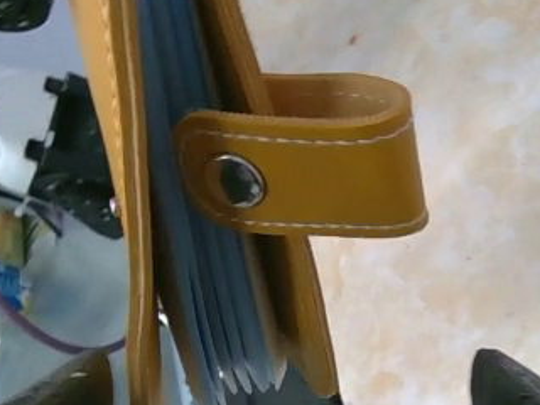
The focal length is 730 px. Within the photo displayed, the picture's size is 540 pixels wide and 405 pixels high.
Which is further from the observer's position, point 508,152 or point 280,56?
point 280,56

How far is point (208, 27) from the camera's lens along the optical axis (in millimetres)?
115

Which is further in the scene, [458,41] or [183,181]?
[458,41]

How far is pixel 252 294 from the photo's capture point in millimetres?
130

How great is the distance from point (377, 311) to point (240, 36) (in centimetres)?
29.9

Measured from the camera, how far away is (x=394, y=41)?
47.4cm

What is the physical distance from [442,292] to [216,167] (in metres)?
0.269

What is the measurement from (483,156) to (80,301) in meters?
0.487

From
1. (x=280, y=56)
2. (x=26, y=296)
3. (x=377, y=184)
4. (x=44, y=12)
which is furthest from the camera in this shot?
(x=26, y=296)

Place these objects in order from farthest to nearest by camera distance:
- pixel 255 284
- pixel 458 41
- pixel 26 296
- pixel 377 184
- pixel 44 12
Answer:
1. pixel 26 296
2. pixel 458 41
3. pixel 44 12
4. pixel 255 284
5. pixel 377 184

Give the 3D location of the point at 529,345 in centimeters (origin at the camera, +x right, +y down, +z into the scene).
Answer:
(11.3, 6.2, 30.7)

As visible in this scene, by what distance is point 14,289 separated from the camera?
85.3 cm

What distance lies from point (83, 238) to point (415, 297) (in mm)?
504

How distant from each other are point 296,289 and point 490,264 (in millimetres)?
235

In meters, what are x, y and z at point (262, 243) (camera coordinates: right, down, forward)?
(-0.001, 0.007, 0.130)

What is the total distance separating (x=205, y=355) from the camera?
0.130 meters

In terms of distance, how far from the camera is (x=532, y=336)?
0.308m

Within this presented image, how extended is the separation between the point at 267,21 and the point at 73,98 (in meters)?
0.218

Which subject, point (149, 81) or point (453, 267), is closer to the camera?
point (149, 81)

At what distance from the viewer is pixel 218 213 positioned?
118 mm

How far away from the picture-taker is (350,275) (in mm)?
423

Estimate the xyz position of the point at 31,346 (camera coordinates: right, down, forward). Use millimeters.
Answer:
(-262, 160, 808)

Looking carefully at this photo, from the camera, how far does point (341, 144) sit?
0.346 feet
